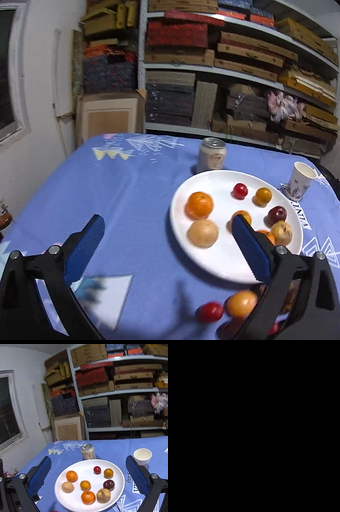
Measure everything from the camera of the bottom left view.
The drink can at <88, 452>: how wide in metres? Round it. 0.06 metres
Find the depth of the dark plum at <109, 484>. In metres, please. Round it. 0.26 metres
